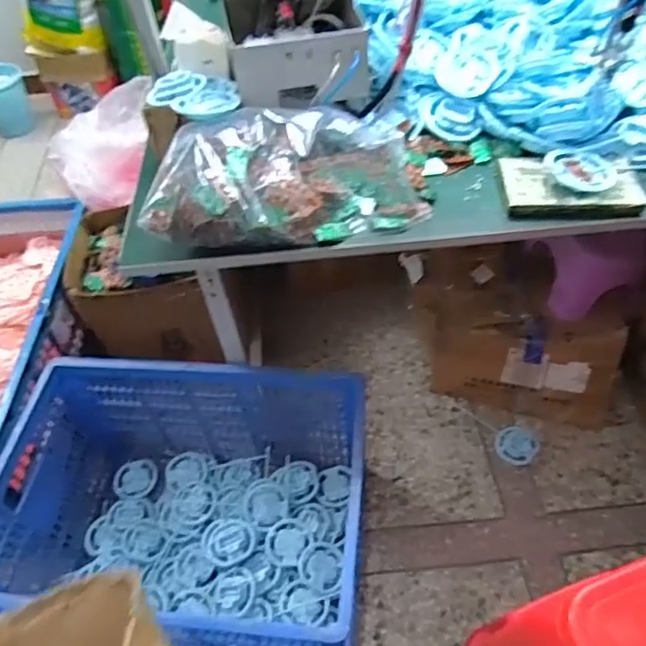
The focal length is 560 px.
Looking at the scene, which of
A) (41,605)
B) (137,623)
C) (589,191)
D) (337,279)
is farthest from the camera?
(337,279)

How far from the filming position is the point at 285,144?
0.862 metres

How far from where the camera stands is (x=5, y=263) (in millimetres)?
1608

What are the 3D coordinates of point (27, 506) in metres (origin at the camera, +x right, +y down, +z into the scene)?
(-0.589, 0.367, 1.125)

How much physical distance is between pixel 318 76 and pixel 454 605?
3.668ft

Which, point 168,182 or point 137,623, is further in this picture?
point 168,182

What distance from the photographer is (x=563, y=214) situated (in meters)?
0.875

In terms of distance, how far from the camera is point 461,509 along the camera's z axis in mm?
1374

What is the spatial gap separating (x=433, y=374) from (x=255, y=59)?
0.981 meters

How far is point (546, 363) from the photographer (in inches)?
57.13

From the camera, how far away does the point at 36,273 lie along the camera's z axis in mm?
1579

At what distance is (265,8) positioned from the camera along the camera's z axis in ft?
3.105

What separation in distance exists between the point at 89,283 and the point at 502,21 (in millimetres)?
1056

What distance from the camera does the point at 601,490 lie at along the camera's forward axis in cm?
143.5

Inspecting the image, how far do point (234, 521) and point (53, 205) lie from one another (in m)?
1.218

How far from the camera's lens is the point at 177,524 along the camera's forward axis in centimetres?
131.7

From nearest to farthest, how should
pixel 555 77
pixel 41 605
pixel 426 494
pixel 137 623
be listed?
pixel 137 623 < pixel 41 605 < pixel 555 77 < pixel 426 494

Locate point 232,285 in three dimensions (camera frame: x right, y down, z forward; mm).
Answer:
(-238, -99, 1479)

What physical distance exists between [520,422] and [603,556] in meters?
0.375

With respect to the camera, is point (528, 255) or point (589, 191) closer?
point (589, 191)

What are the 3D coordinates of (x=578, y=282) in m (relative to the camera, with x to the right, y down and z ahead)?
(0.638, -0.102, 1.392)

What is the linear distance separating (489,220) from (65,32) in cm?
229.3

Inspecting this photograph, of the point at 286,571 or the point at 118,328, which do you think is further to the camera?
the point at 118,328
